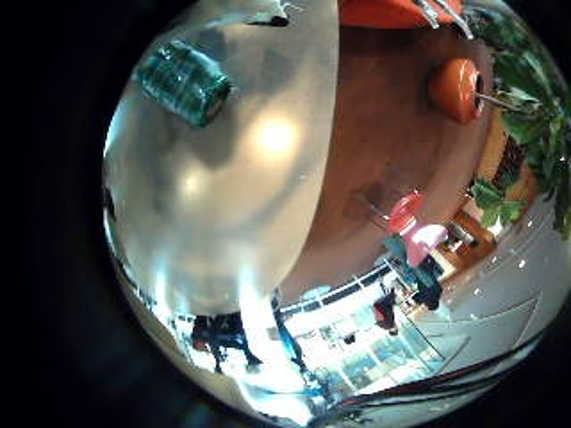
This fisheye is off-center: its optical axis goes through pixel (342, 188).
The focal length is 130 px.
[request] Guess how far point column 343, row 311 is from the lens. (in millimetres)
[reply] 2336 mm
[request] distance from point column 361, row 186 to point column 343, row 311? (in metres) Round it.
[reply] 3.00 m
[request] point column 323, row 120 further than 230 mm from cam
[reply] nope
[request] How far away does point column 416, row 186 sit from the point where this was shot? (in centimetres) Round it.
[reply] 179 cm
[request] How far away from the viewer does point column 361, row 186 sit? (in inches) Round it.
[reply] 50 in
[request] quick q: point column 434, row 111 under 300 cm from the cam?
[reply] yep
